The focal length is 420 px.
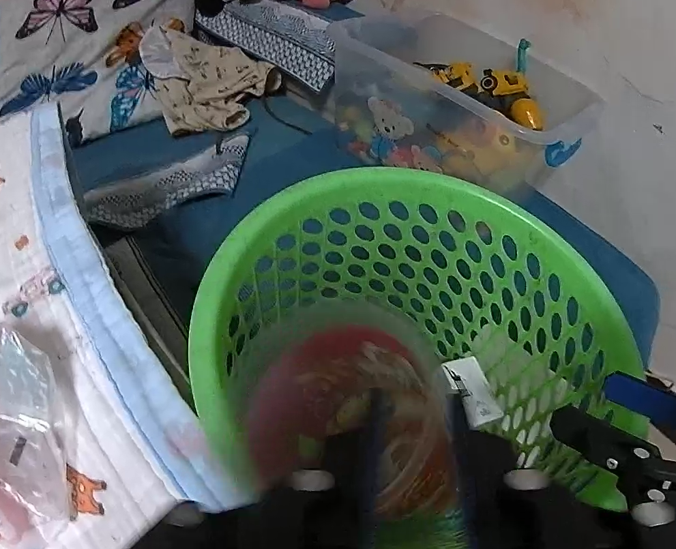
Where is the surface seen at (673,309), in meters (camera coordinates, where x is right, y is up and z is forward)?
(0.697, -0.067, 0.673)

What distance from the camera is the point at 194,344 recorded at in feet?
0.611

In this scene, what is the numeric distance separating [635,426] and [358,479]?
0.692ft

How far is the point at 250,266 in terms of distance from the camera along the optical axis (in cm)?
23.6

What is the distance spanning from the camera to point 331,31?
2.103 feet

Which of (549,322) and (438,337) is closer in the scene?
(549,322)

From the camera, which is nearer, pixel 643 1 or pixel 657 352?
pixel 643 1

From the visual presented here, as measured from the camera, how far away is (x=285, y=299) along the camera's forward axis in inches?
11.97

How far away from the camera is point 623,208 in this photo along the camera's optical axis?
2.237 ft

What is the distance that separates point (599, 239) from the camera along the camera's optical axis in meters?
0.734

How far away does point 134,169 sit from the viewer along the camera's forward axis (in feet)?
2.471

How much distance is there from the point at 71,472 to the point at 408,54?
93.3 cm

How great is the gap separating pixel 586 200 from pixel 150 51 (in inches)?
40.52

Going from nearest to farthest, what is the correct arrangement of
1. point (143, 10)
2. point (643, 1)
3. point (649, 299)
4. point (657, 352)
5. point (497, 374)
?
1. point (497, 374)
2. point (643, 1)
3. point (649, 299)
4. point (657, 352)
5. point (143, 10)

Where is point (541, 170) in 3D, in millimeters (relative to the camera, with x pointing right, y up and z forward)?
(328, 176, 618)

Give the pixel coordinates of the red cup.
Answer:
[345, 419]

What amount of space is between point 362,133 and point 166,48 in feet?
1.799

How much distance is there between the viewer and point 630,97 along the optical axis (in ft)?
1.871
